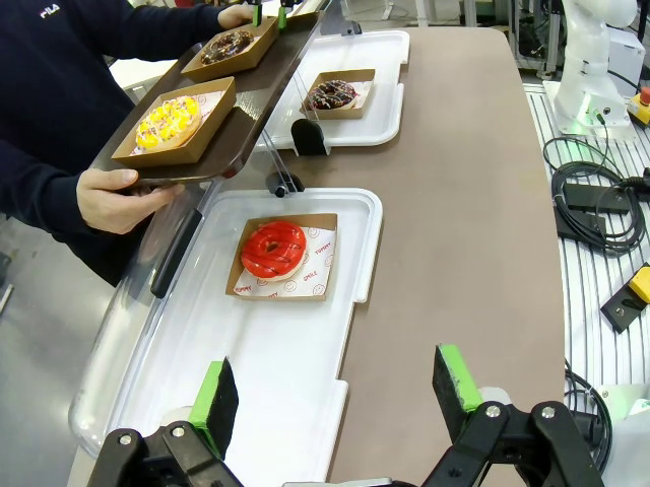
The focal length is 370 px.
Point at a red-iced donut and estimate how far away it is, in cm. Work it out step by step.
Location: (274, 251)
Endpoints: (245, 241), (302, 258)
Size in the image = √((302 − 245)² + (258 − 241)²) = 59 px
Actual size ≈ 8.6 cm
Distance = focal length × actual size ÷ size in the image = 370 × 8.6 ÷ 59 = 53.9 cm
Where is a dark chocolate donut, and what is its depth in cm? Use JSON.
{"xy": [231, 43], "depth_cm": 50.9}
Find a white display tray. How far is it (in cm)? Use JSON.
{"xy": [282, 345], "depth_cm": 45.0}
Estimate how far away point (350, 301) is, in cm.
44.3
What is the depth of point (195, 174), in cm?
35.6
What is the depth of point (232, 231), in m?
0.574
